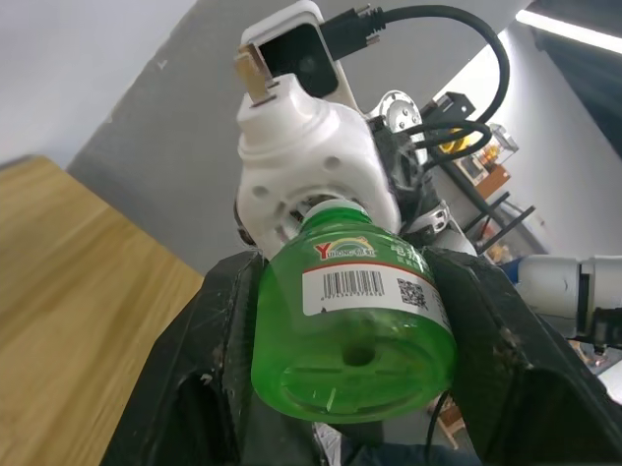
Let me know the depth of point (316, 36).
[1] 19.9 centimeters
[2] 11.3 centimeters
1
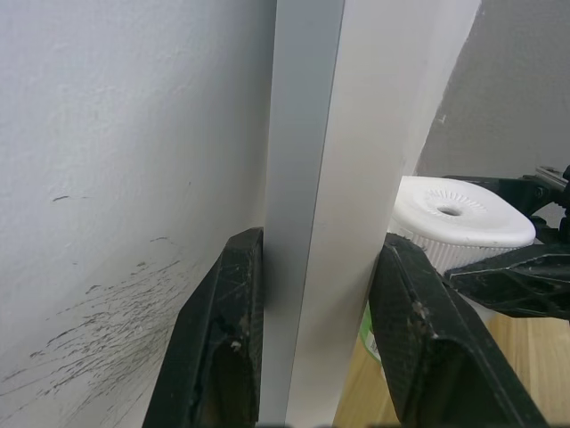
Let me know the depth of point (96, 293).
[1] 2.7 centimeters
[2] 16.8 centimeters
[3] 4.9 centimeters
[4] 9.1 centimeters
4
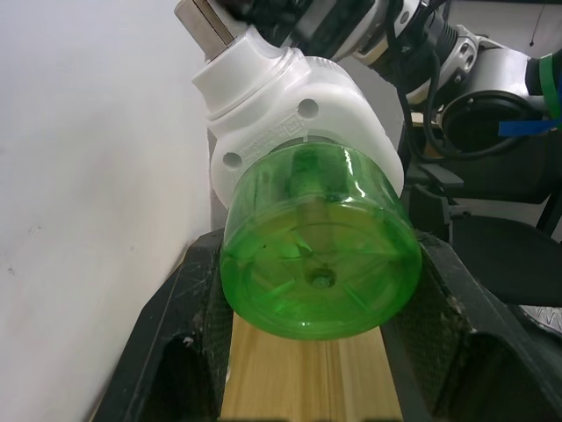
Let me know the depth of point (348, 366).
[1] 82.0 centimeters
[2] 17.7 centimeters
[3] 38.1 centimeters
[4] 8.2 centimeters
3
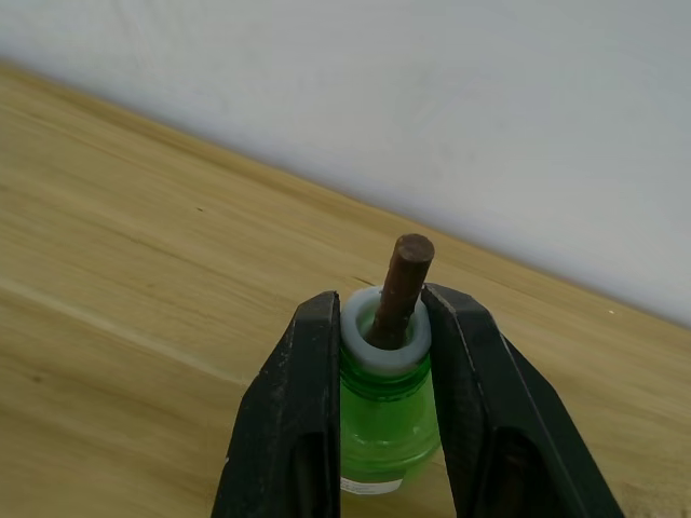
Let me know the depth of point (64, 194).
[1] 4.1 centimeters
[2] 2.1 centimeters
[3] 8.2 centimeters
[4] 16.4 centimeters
4
